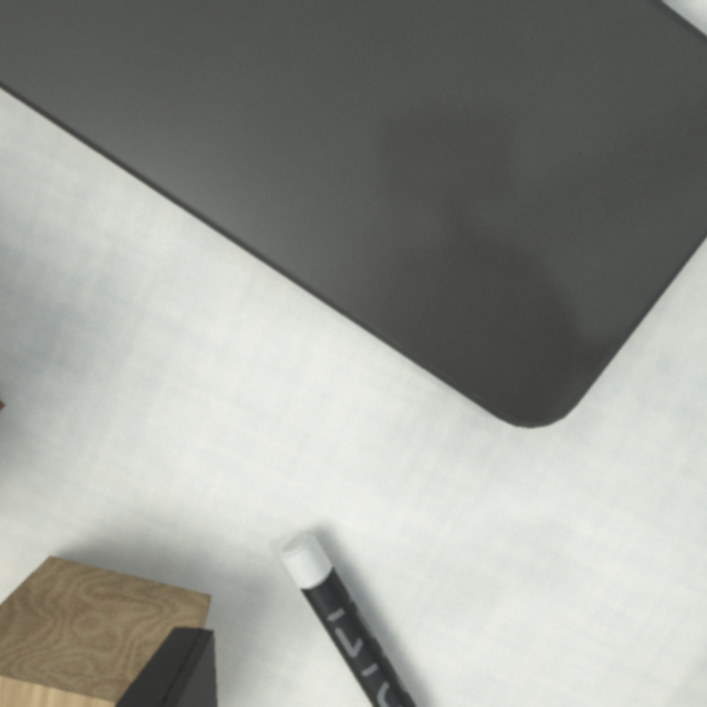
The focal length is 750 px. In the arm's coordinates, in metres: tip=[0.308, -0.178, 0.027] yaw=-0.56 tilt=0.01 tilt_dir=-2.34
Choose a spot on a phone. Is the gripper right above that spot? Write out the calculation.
Phone: at (417, 156)
Spot straight below the gripper: (494, 514)
Offset right in the picture ≈ -0.017 m
Offset up in the picture ≈ 0.073 m
Picture right, in the arm's axes = (cos(yaw), sin(yaw)) = (cos(-0.56), sin(-0.56)) = (0.847, -0.531)
Picture up, in the arm's axes = (-sin(yaw), cos(yaw)) = (0.531, 0.847)
Move = offset right * picture right + offset up * picture up = -0.017 * (0.847, -0.531) + 0.073 * (0.531, 0.847) = (0.024, 0.071) m
Target = tip + move = (0.308, -0.178) + (0.024, 0.071) = (0.332, -0.107) m
Distance to move = sqrt(0.024^2 + 0.071^2) = 0.075 m
Lined up (within 0.02 m)? 0.075 >= 0.02, so no
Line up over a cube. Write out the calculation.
Cube: at (72, 637)
Spot straight below the gripper: (494, 514)
Offset right in the picture ≈ -0.079 m
Offset up in the picture ≈ -0.017 m
Picture right, in the arm's axes = (cos(yaw), sin(yaw)) = (cos(-0.56), sin(-0.56)) = (0.847, -0.531)
Picture up, in the arm's axes = (-sin(yaw), cos(yaw)) = (0.531, 0.847)
Move = offset right * picture right + offset up * picture up = -0.079 * (0.847, -0.531) + (-0.017) * (0.531, 0.847) = (-0.076, 0.028) m
Target = tip + move = (0.308, -0.178) + (-0.076, 0.028) = (0.232, -0.150) m
Distance to move = sqrt((-0.076)^2 + 0.028^2) = 0.081 m
Lined up before moving (within 0.02 m)? 0.081 >= 0.02, so no
